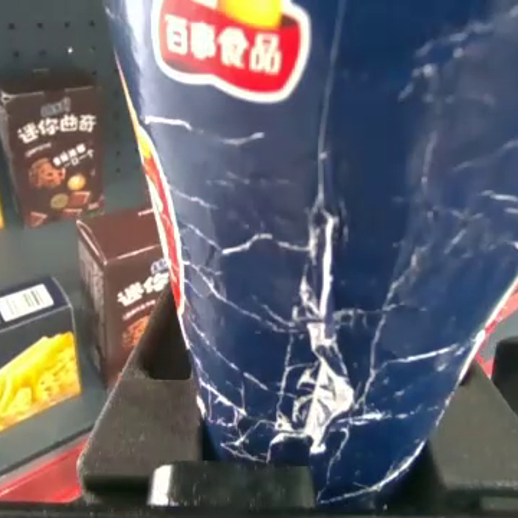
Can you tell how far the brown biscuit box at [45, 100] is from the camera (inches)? 16.2 inches
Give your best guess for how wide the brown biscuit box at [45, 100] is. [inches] 3.4 inches
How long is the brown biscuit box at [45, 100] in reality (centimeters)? 14.6 centimeters
